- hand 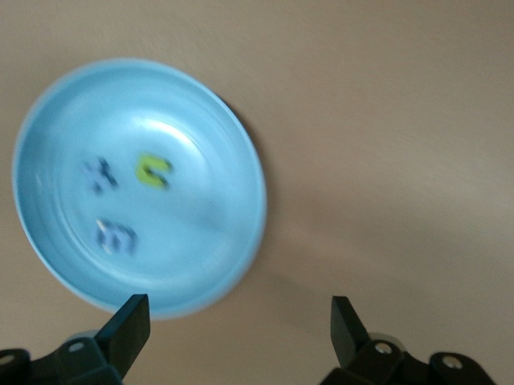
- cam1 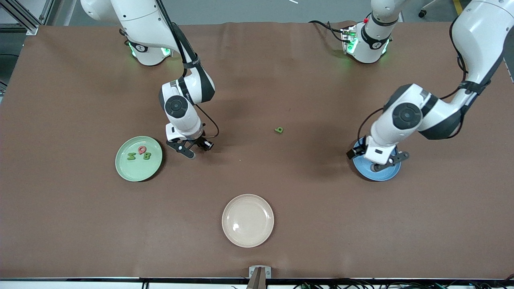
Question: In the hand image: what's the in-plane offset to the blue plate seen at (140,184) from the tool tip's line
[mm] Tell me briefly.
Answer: The move is 88 mm left and 63 mm up.

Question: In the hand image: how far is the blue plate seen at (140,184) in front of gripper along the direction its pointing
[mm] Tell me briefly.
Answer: I'd say 98 mm.

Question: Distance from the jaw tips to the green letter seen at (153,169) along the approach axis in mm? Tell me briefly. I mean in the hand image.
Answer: 93 mm ahead.

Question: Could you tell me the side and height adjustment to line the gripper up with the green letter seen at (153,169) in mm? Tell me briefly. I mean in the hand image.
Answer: About 76 mm left and 76 mm up.

